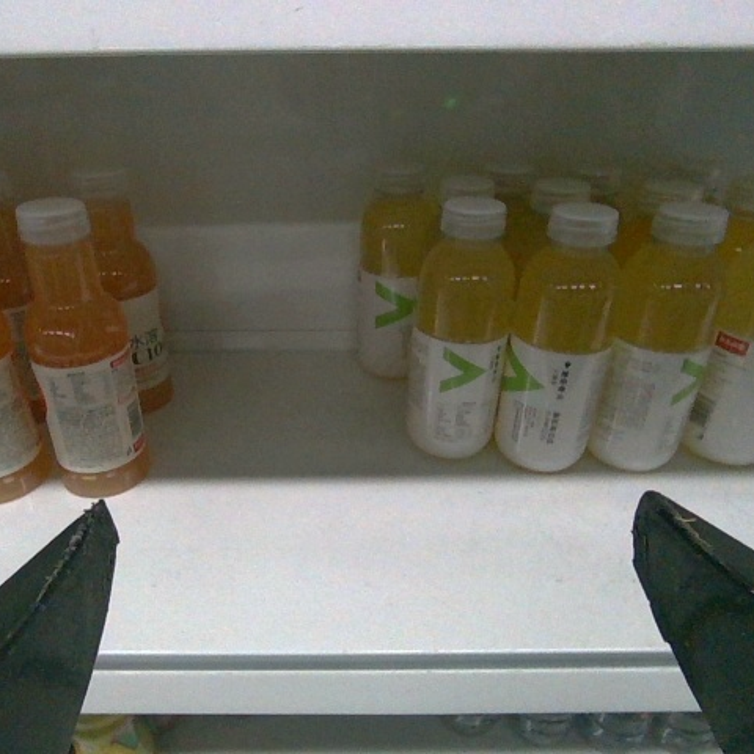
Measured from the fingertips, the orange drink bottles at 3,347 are 0.362 m away.
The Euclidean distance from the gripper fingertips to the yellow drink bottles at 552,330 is 0.335 m.
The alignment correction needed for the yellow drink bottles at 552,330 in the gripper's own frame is 0.143 m right and 0.100 m down.
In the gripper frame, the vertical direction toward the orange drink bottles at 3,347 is down.
